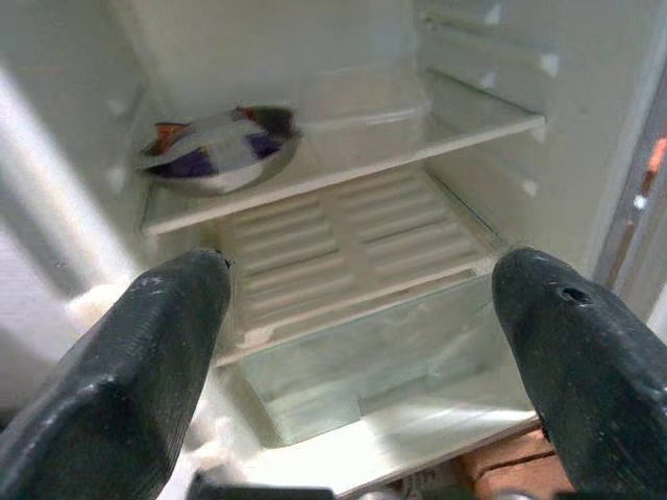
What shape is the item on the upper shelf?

It is rounded, like a shallow bowl.

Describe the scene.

Two dark gripper fingers frame the inside of a pale, mostly empty refrigerator. A silvery item with purple and orange patches sits on the upper shelf, and a clear drawer is at the bottom.

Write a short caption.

Gripper reaching into a nearly empty fridge

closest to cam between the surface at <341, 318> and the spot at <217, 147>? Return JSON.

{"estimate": "spot at <217, 147>"}

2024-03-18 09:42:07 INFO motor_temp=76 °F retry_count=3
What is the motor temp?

76 °F

